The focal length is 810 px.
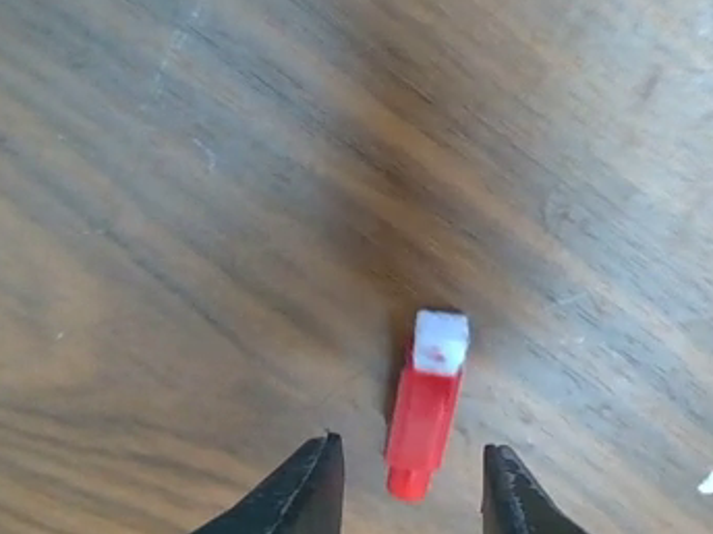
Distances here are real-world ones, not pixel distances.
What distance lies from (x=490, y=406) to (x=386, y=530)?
4.2 centimetres

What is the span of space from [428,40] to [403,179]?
26 mm

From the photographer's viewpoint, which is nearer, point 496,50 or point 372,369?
point 496,50

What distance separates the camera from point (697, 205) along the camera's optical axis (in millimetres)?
150

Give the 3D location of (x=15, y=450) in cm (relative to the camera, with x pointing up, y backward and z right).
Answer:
(-4.2, -18.8, -7.6)

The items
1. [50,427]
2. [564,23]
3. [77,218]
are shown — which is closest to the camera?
[564,23]

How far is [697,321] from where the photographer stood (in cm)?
16.0

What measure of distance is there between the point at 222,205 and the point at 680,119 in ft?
0.288

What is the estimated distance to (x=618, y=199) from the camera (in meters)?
0.152

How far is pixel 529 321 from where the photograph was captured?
0.537 feet

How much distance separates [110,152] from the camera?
0.158 meters

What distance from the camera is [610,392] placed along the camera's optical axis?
0.168m

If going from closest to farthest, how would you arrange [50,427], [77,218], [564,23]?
1. [564,23]
2. [77,218]
3. [50,427]

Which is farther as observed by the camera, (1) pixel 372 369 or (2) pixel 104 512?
(2) pixel 104 512

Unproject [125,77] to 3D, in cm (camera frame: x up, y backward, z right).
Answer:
(3.4, -15.3, -4.1)

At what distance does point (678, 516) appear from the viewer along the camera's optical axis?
18.0 cm

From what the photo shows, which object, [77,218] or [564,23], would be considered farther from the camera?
[77,218]

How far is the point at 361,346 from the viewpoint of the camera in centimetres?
17.0

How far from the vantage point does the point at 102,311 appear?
6.78 inches

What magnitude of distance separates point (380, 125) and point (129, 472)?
99 millimetres

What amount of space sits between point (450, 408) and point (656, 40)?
80 mm

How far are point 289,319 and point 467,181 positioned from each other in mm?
47

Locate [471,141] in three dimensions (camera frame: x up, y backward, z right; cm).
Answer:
(2.3, -15.0, 2.2)
